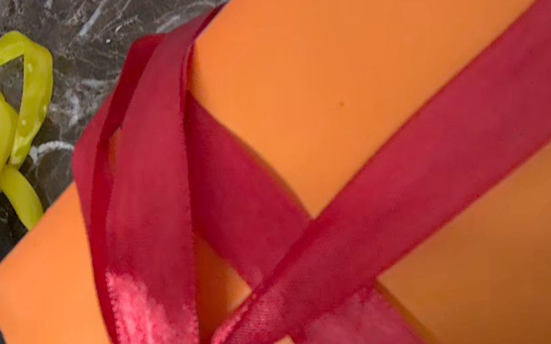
[request] How far does the camera sit from the spot at x=493, y=23 in m? Number only.
[reply] 0.093
[request] How far does the camera sit from the spot at x=243, y=96 in m? Number only.
[reply] 0.107
[request] How far does the camera sit from the spot at x=491, y=87 in m? Number only.
[reply] 0.090
[request] How far does the camera sit from the spot at x=322, y=320 in m? Number only.
[reply] 0.088
[request] How far does the camera sit from the spot at x=22, y=152 in m? Number only.
[reply] 0.279
[request] How far does the camera sit from the spot at x=533, y=27 in m? Number only.
[reply] 0.091
[request] Report the depth value at the spot at x=475, y=203. Use m. Number only.
[reply] 0.085
